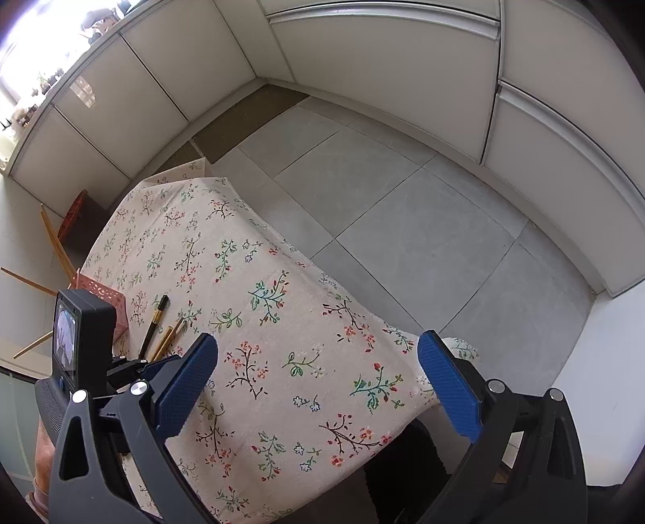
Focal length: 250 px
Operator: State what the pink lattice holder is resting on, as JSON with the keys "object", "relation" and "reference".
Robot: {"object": "pink lattice holder", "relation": "on", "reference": "floral tablecloth"}
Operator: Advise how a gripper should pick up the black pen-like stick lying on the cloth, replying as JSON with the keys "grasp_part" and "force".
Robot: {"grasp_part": "around the middle, with the jaws closing across its narrow width", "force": "light"}
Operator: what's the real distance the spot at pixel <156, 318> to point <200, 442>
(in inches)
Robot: Roughly 6.6 in.
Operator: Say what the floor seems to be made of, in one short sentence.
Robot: The floor seems to be made of grey ceramic or stone tiles.
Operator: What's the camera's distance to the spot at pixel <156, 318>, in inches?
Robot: Roughly 10.7 in.
